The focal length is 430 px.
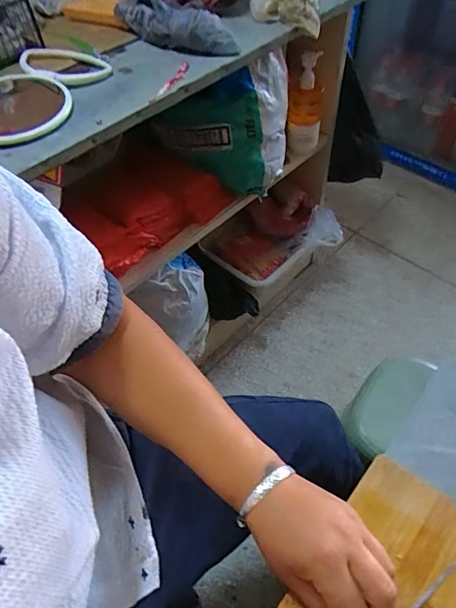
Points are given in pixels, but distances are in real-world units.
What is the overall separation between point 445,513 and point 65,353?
31.6 centimetres

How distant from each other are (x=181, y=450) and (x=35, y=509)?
0.483 feet

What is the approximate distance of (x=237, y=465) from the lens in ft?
1.054

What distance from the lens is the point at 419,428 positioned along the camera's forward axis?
0.392 m

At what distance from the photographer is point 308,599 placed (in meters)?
0.284

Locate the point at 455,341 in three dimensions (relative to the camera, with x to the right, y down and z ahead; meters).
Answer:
(0.698, 0.116, 1.274)

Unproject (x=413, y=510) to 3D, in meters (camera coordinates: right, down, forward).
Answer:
(0.149, 0.167, 0.330)

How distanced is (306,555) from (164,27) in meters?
0.784

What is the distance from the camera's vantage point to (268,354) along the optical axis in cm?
127.6

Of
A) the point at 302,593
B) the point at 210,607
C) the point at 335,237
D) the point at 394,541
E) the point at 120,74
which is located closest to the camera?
the point at 302,593

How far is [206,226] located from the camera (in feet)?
3.071

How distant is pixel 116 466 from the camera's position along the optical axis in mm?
371

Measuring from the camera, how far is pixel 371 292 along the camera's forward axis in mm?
1380

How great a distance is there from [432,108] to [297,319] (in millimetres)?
1117

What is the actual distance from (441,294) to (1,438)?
1.507 metres

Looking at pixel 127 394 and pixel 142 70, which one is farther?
pixel 142 70

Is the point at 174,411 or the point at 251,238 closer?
the point at 174,411

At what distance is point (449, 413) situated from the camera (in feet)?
1.313

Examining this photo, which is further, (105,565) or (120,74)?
(120,74)

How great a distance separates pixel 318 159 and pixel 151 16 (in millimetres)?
602

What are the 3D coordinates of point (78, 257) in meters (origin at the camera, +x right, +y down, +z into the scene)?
(-0.099, -0.031, 0.294)

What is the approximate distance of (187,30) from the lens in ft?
2.325

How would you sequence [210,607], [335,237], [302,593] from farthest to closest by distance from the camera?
[335,237]
[210,607]
[302,593]
